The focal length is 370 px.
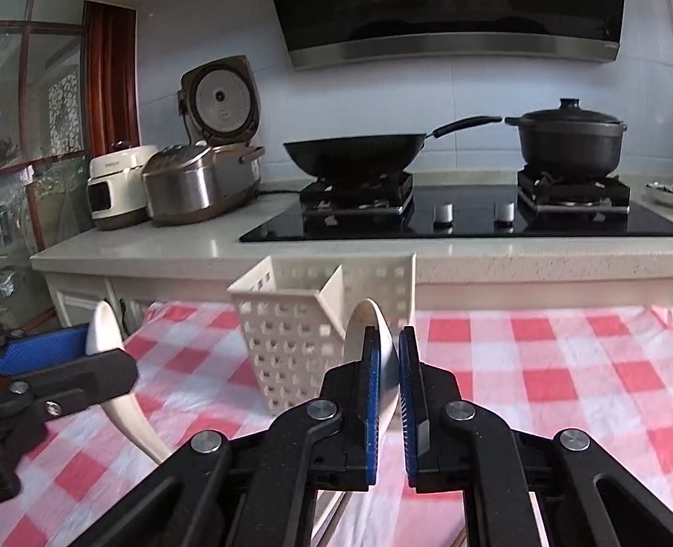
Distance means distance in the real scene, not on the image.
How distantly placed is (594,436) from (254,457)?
0.327 metres

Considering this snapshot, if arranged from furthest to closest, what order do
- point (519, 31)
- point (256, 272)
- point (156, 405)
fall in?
point (519, 31) > point (156, 405) > point (256, 272)

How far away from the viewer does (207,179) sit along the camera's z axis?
0.842 m

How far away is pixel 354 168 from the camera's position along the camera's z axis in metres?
0.705

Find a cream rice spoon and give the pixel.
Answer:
[362, 329]

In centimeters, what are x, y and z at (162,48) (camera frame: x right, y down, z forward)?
(-69.9, -82.7, 109.7)

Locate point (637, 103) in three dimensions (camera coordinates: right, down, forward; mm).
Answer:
(886, -504, 731)

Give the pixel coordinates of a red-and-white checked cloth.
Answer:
(591, 379)

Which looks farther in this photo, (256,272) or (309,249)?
(309,249)

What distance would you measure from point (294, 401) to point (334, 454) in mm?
283

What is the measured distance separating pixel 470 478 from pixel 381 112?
1.058 metres

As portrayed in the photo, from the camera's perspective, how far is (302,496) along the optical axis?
0.060 metres

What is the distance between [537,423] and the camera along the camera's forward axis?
0.292 m

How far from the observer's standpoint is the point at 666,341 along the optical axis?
1.084 ft

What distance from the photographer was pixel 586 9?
57.2 centimetres

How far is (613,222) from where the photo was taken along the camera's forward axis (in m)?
0.509

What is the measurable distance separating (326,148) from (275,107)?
1.700ft

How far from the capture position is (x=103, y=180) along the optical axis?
89.4 cm

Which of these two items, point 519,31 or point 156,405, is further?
point 519,31
